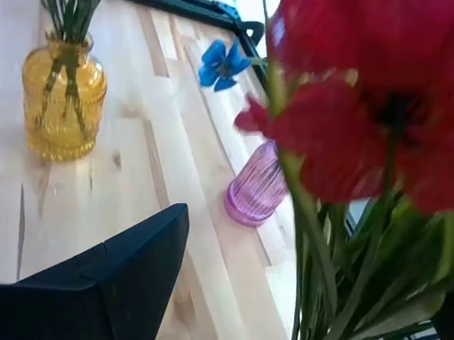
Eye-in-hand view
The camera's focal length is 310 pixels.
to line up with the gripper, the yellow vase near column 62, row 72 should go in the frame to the right.
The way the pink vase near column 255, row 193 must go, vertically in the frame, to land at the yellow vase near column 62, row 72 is up.
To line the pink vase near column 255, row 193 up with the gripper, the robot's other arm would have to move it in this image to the right.
